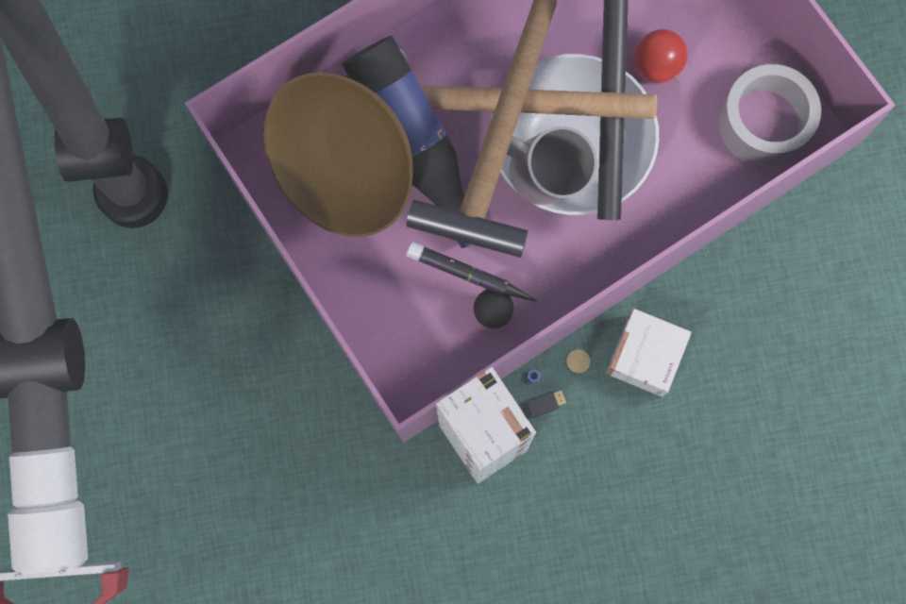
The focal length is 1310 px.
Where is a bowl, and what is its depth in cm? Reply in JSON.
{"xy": [339, 154], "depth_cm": 138.8}
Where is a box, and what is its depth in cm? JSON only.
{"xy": [648, 353], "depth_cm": 136.1}
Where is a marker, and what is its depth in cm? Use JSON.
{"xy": [464, 271], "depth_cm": 136.1}
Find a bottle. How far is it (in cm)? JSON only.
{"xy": [414, 119], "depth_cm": 134.3}
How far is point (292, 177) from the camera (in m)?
1.394
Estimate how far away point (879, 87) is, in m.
1.334
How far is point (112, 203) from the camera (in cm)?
140.4
